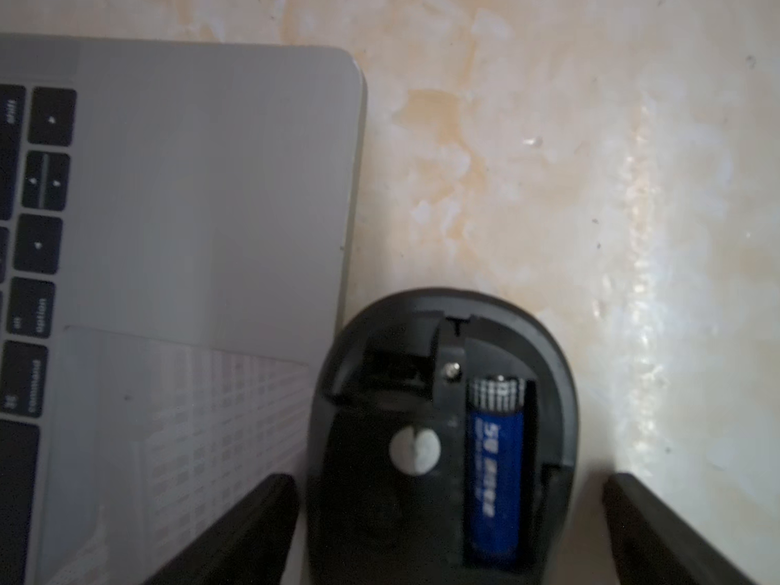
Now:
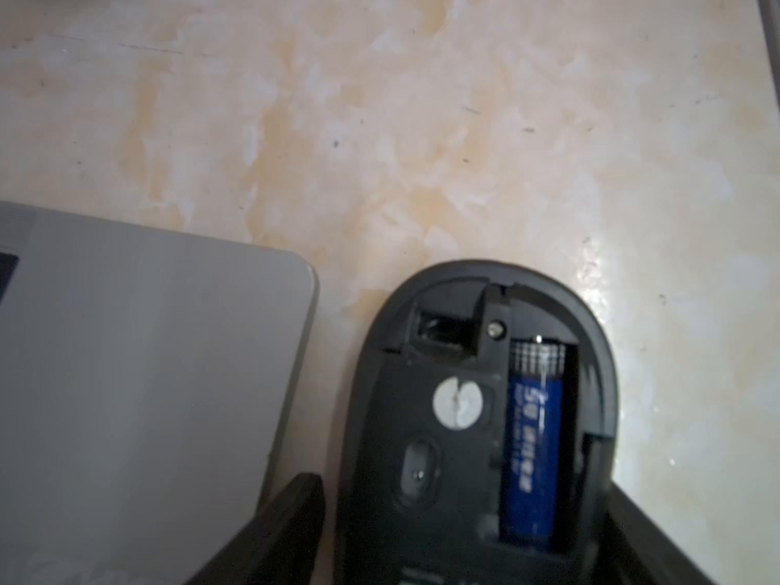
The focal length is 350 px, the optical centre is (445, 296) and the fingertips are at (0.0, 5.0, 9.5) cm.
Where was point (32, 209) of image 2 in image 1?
[73, 39]
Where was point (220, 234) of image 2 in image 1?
[253, 41]
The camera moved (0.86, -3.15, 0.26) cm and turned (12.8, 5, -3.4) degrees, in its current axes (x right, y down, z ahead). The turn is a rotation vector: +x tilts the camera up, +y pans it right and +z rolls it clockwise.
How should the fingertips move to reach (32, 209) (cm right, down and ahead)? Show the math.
In image 1: (73, 39)
Lens distortion: small
Without the rotation = (73, 39) rotated by (-12.8, -5, 3.4) degrees = (74, 107)
Parallax in y = 107 - 209 = -102 px
Pixels from centre = 107 - 296 = -189 px
Depth = (focal length × move down - pixels from centre × move ahead) / parallax = (350 × (-3.15) - (-189) × 0.26) / (-102) = (-1102.5 - (-49.14)) / (-102) = -1053.36 / (-102) = 10.3 cm
Right of the camera ≈ -12.2 cm
Down from the camera ≈ -2.4 cm
From the fingertips = (right, down, depth) - fingertips = (-12.2, -2.4, 10.3) - (0.0, 5.0, 9.5) = (-12.2, -7.4, 0.8) cm
Would the fingertips close on that exact spot? no
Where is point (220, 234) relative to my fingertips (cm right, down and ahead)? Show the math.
In image 1: (253, 41)
Lens distortion: small, but non-square pixels can throw off triangulation
Estimated depth ≈ 11.6 cm
Right of the camera = (x - centre x) × depth / focal length = (220 - 445) × 11.6 / 350 = -7.5 cm
Down from the camera = (y - centre y) × depth / focal length = (234 - 296) × 11.6 / 350 = -2.1 cm
From the fingertips = (right, down, depth) - fingertips = (-7.5, -2.1, 11.6) - (0.0, 5.0, 9.5) = (-7.5, -7.1, 2.1) cm
Would the fingertips close on that exact spot? no
